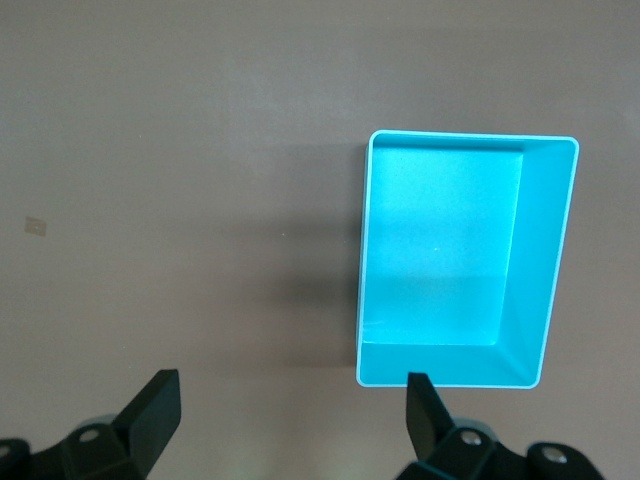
How far away from the viewer does point x=328, y=377 sit, in inches? Spell it out.
twenty-four inches
What depth would a depth sensor at the camera report for point x=166, y=107, in inches? Spell it out.
twenty inches
Distance of point x=88, y=100 from the lens, in inches? Spell it out.
twenty inches
